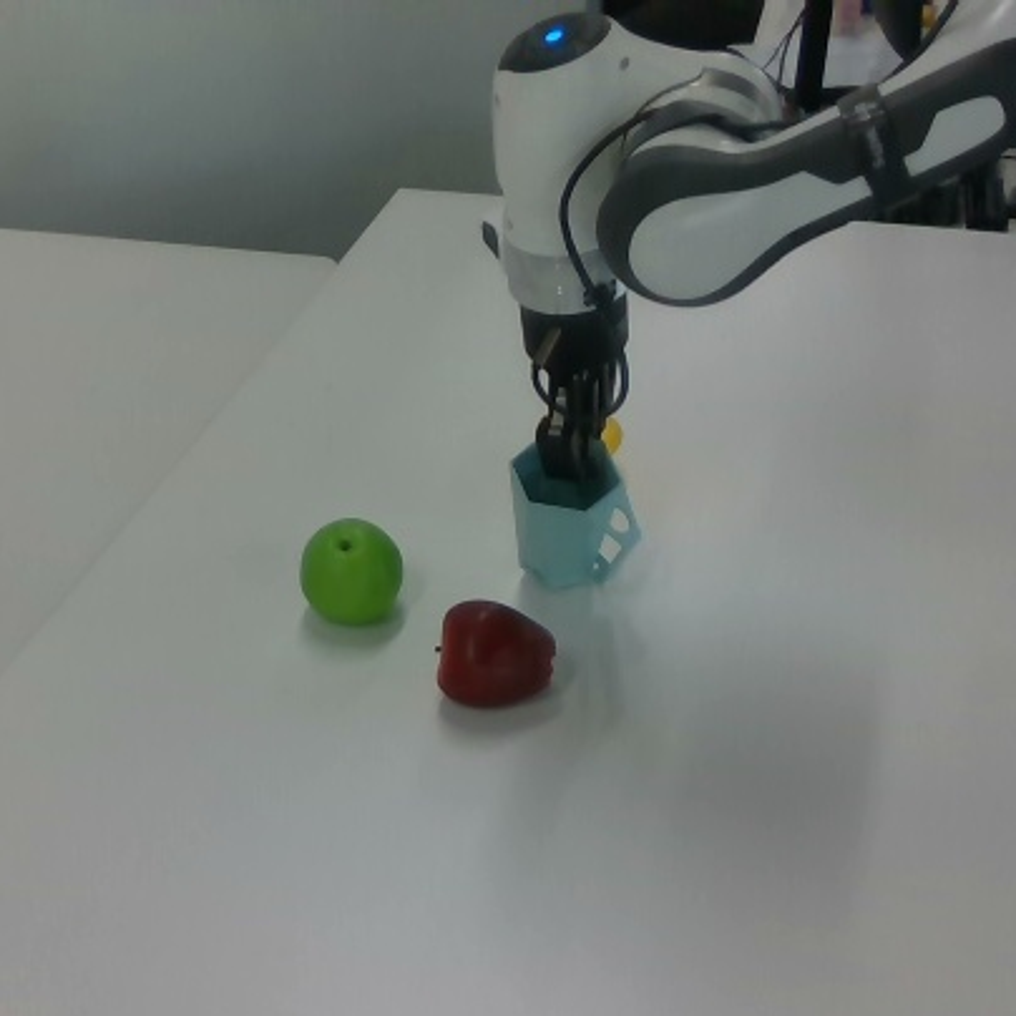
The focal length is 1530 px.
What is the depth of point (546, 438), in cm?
109.3
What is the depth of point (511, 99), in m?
0.941
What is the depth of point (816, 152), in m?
0.838
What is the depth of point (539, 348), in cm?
107.4
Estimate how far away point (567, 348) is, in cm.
106.1
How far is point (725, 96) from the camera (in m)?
0.915
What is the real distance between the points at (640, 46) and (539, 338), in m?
0.209
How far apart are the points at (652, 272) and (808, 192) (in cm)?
9.5
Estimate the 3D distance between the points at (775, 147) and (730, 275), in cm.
7.5
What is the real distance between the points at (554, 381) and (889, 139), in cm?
30.8
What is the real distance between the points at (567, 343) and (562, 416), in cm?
5.7
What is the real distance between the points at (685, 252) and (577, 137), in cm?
11.8
